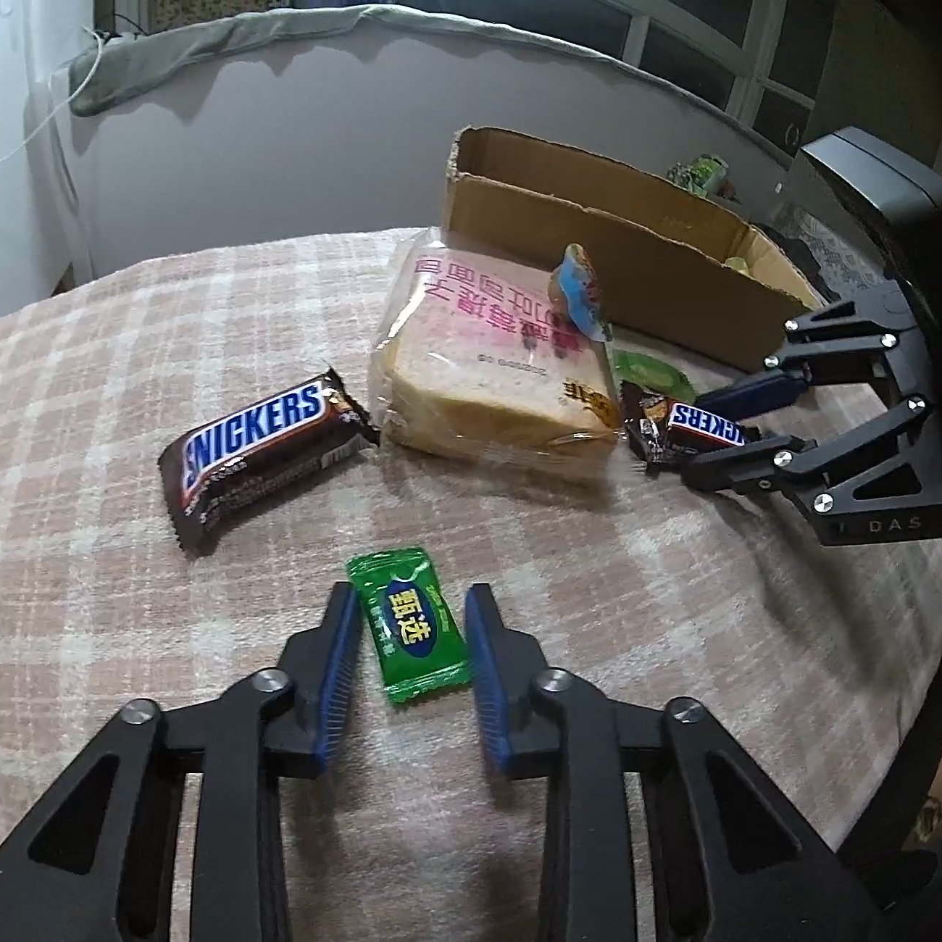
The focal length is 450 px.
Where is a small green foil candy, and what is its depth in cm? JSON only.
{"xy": [422, 656], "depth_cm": 11.2}
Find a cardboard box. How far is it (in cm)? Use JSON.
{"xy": [519, 194], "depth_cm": 16.8}
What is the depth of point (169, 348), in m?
0.179
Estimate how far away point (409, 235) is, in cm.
25.8
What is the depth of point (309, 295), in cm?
20.8
